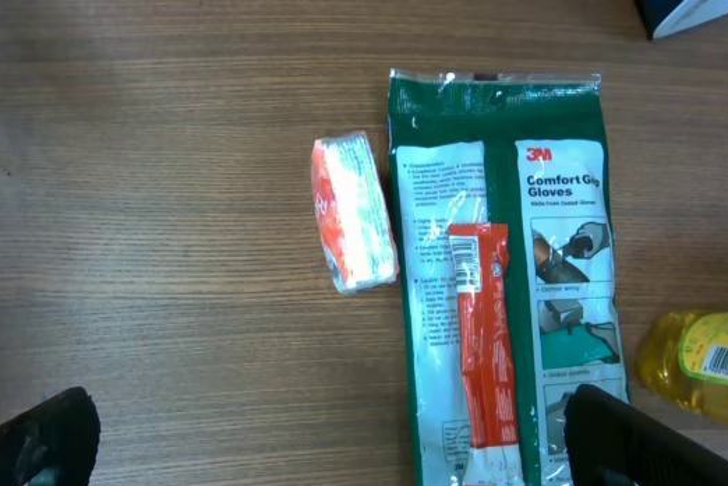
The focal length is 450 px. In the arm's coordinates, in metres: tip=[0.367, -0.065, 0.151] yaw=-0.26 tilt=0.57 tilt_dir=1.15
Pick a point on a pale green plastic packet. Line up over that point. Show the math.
Pale green plastic packet: pixel (498, 155)
Going straight down, the gripper lands at: (303, 343)
Error right in the image ≈ 0.112 m
Error up in the image ≈ 0.108 m
Image right, in the arm's axes = (cos(yaw), sin(yaw)) = (cos(-0.26), sin(-0.26)) = (0.966, -0.257)
Image up, in the arm's axes = (-sin(yaw), cos(yaw)) = (0.257, 0.966)
Move = error right * image right + error up * image up = 0.112 * (0.966, -0.257) + 0.108 * (0.257, 0.966) = (0.136, 0.076) m
Target = tip + move = (0.367, -0.065) + (0.136, 0.076) = (0.503, 0.011) m
Length of the move = sqrt(0.136^2 + 0.076^2) = 0.156 m
Lined up before the move (within 0.02 m)? 0.156 >= 0.02, so no
